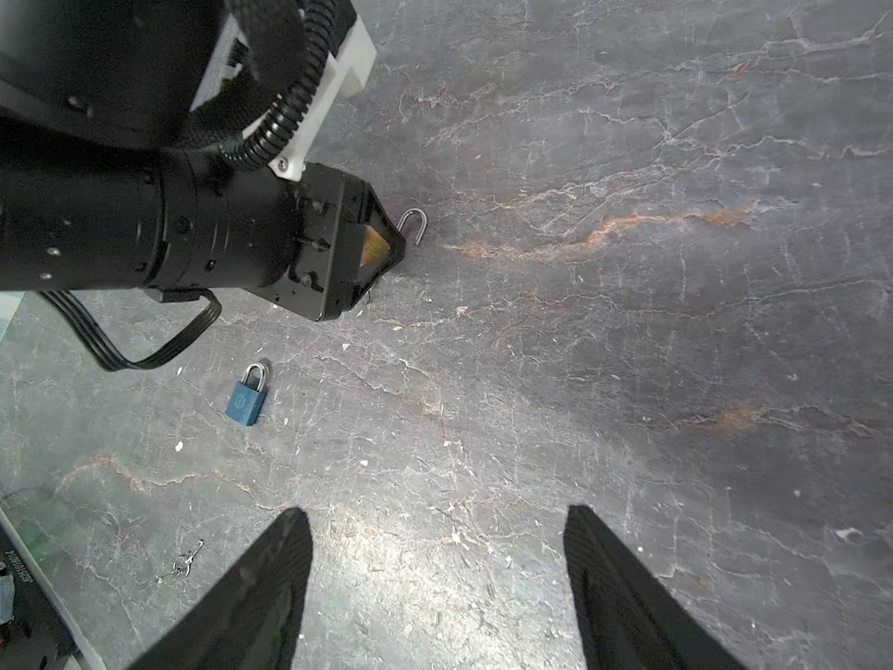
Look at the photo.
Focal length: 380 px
**Question:** Moving the blue padlock at pixel [247, 400] toward the shackle at pixel [413, 224]: is that a move to the left or to the right in this view?
1. left
2. right
**Answer:** 2. right

**Question:** Determine whether a 360 mm forward translation of the gripper moves the fingertips beyond the point level with the blue padlock at pixel [247, 400].
1. No
2. Yes
**Answer:** 2. Yes

**Question:** fingertips short of the shackle at pixel [413, 224] after moving the gripper 400 mm forward?
1. No
2. Yes
**Answer:** 1. No

